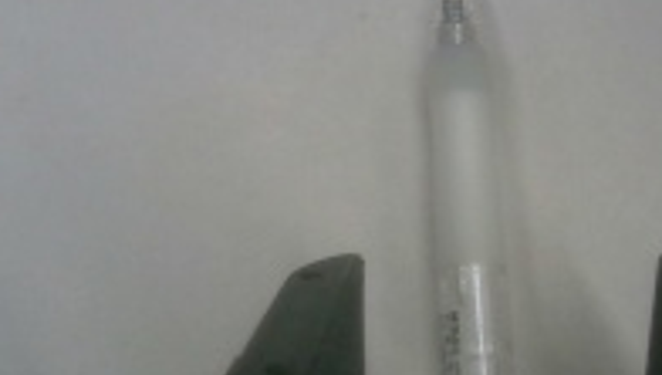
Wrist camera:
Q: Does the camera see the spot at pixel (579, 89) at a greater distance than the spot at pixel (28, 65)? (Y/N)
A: N
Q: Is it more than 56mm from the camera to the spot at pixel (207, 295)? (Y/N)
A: Y
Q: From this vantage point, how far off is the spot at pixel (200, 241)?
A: around 138mm
